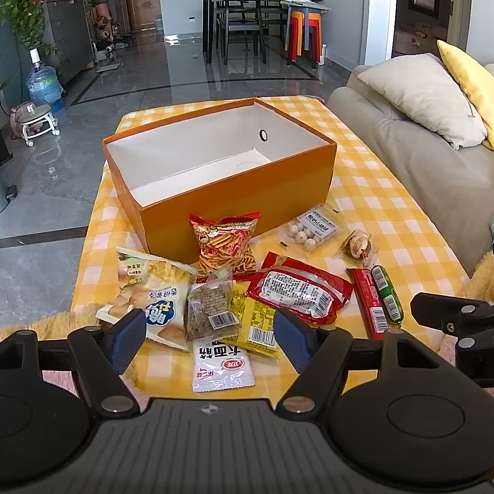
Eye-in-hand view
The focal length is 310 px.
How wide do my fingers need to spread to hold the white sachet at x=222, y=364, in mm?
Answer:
57 mm.
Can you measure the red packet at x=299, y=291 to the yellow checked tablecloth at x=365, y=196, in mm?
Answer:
263 mm.
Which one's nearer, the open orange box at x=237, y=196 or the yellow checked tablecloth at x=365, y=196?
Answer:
The open orange box.
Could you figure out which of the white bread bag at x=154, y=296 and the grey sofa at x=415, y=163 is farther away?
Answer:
The grey sofa.
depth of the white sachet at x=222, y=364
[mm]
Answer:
299 mm.
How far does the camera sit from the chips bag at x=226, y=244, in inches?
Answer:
13.7 in.
